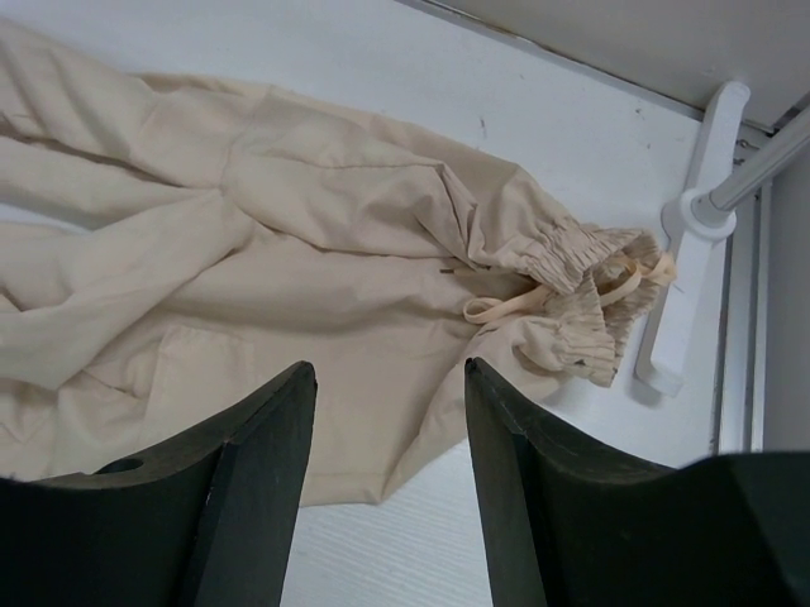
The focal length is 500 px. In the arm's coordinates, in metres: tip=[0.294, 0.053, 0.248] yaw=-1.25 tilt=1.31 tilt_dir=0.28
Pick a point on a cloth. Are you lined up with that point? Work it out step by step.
Cloth: at (274, 228)
Where the gripper would land if lowered vertically: (352, 467)
Offset right in the image ≈ -0.068 m
Offset up in the image ≈ 0.169 m
Image right, in the arm's axes = (cos(yaw), sin(yaw)) = (cos(-1.25), sin(-1.25)) = (0.315, -0.949)
Image up, in the arm's axes = (-sin(yaw), cos(yaw)) = (0.949, 0.315)
Move = offset right × image right + offset up × image up = -0.068 × (0.315, -0.949) + 0.169 × (0.949, 0.315) = (0.139, 0.118) m
Target = tip + move = (0.294, 0.053) + (0.139, 0.118) = (0.433, 0.171) m
Length of the move = √(0.139² + 0.118²) = 0.182 m
Lined up (within 0.02 m)? 0.182 ≥ 0.02, so no
